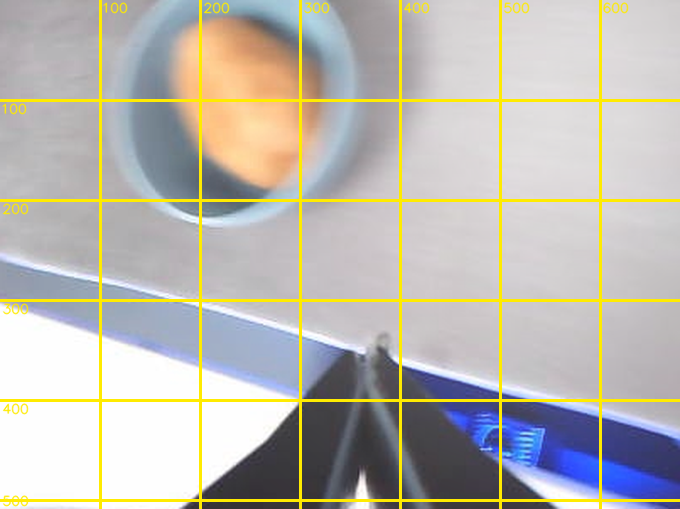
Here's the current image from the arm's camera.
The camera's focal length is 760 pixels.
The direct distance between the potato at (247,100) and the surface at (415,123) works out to 8.2 cm.
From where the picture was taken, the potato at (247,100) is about 33.7 cm away.
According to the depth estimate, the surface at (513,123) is 34.2 cm from the camera.
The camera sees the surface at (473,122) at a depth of 35.0 cm.
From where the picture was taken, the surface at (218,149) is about 35.3 cm away.
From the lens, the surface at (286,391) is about 38.0 cm away.
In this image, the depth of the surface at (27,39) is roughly 48.3 cm.
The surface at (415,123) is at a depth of 36.4 cm.
